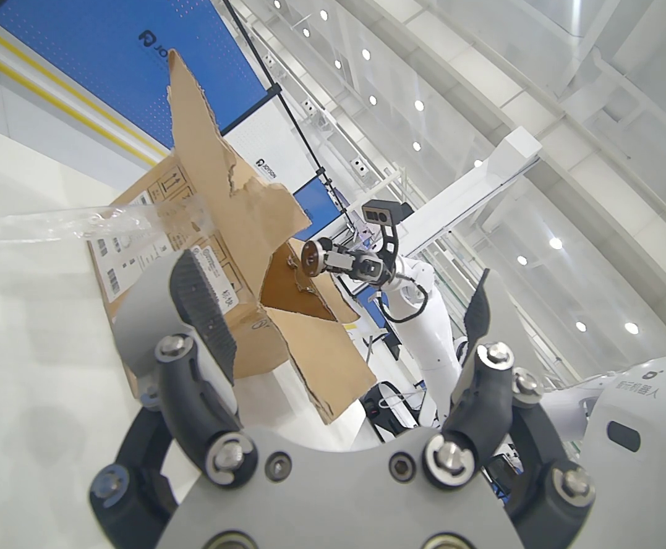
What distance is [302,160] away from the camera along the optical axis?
3318mm

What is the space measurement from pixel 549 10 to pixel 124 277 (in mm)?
5651

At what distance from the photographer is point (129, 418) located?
0.912 ft

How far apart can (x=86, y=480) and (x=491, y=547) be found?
0.296 metres

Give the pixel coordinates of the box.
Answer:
(224, 204)

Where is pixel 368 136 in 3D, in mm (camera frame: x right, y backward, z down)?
(874, -6960, -3343)

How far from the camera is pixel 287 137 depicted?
9.584ft

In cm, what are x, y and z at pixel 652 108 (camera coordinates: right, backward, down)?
(408.4, -317.7, -210.9)

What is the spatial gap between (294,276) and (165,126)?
229.4cm

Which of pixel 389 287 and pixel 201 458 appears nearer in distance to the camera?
pixel 201 458

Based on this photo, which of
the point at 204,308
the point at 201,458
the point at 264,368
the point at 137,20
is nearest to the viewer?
the point at 201,458

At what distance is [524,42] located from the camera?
13.039 ft

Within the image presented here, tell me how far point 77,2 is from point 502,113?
528.3 centimetres

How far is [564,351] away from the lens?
5.963 metres

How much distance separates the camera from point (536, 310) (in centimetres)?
624.8

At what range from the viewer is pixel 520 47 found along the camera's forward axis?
13.326ft

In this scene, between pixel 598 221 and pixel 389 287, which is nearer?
pixel 389 287

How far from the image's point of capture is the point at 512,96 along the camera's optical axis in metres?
4.439
